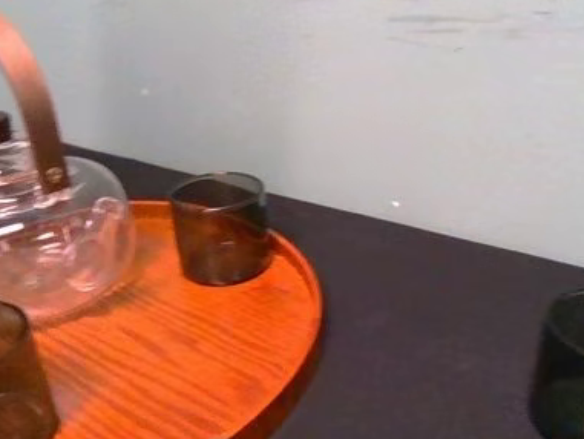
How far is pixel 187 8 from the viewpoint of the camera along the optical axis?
58.8cm

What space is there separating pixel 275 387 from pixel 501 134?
259mm

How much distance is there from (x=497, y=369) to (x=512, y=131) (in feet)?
0.63

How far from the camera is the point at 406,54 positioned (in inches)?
18.57

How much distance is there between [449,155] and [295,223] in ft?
0.47

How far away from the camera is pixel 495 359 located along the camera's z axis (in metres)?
0.34

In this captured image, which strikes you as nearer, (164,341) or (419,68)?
(164,341)

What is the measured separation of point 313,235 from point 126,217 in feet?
0.51

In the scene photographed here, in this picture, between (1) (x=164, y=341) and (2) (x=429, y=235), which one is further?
(2) (x=429, y=235)

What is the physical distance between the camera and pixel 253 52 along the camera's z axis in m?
0.56

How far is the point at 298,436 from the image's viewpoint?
29.2 centimetres

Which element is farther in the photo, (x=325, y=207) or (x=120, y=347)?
(x=325, y=207)

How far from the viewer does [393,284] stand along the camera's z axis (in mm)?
423

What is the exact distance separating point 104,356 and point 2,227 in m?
0.10

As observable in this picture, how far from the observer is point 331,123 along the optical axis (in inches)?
21.06

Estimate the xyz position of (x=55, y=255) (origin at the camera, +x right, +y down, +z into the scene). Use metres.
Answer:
(-0.140, 0.022, 0.368)

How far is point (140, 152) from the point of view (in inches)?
27.88

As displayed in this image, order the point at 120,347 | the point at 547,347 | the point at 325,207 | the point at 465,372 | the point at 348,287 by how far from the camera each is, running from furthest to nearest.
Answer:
the point at 325,207
the point at 348,287
the point at 120,347
the point at 465,372
the point at 547,347

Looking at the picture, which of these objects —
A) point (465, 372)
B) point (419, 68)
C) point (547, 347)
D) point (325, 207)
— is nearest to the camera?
point (547, 347)

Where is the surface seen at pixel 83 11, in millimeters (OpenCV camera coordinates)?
(-219, -219, 677)

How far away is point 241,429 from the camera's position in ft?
0.90

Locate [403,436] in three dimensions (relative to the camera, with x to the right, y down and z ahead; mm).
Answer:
(55, 107, 286)

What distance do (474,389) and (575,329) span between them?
62 mm
